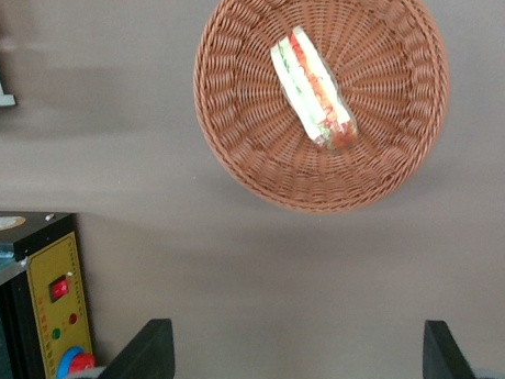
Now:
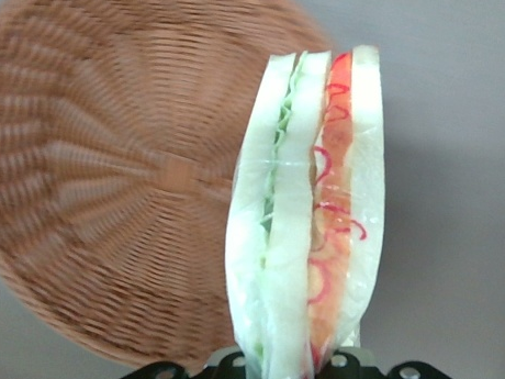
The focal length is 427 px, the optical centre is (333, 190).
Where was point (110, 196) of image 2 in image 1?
[275, 113]
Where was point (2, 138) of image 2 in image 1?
[216, 83]
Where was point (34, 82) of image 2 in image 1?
[229, 46]
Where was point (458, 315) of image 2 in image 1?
[502, 155]
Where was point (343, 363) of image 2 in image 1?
on the gripper
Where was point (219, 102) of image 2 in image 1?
[338, 40]
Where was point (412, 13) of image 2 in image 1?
out of view
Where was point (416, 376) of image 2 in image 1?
on the gripper
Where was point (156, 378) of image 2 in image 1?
on the gripper
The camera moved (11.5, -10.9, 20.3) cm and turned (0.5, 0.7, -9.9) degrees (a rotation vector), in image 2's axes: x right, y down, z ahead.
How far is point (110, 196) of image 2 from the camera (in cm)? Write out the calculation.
Same point in image 1: (275, 113)
Lens distortion: small
Corrected for the turn = (275, 113) rotated by (-0.5, -0.7, 9.9) degrees = (284, 107)
Disparity in x = 284 - 110 = 174 px
Pixels from centre = 284 - 333 = -49 px
Depth = (focal length × move right - pixels from centre × move ahead) / disparity = (427 × 11.5 - (-49) × 20.3) / 174 = (4910.5 - (-994.7)) / 174 = 5905.2 / 174 = 33.9 cm
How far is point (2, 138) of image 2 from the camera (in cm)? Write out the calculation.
Same point in image 1: (216, 83)
Lens distortion: small
Corrected for the turn = (216, 83) rotated by (-0.5, -0.7, 9.9) degrees = (231, 68)
Disparity in x = 231 - 2 = 229 px
Pixels from centre = 231 - 333 = -102 px
Depth = (focal length × move right - pixels from centre × move ahead) / disparity = (427 × 11.5 - (-102) × 20.3) / 229 = (4910.5 - (-2070.6)) / 229 = 6981.1 / 229 = 30.5 cm
